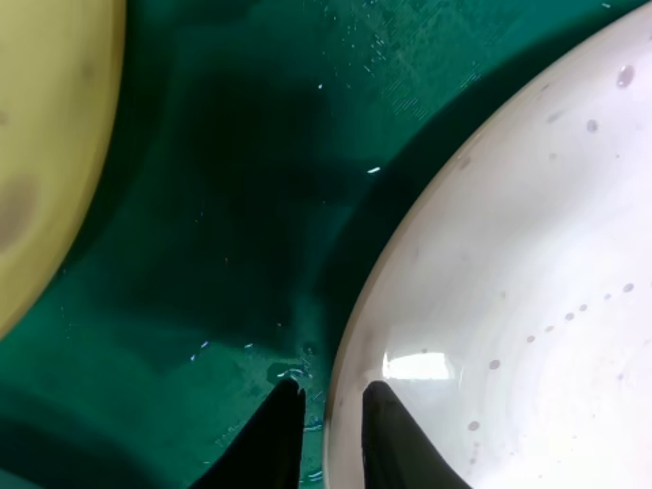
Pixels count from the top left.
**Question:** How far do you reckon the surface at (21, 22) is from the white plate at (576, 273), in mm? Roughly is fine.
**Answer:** 119

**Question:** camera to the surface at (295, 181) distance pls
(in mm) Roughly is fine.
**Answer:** 94

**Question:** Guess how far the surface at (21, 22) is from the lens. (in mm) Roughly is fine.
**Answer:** 76

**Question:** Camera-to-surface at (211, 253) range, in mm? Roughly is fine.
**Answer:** 98

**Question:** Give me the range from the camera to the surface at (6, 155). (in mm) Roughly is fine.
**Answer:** 84

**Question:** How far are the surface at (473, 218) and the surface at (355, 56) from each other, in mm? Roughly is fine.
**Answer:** 40

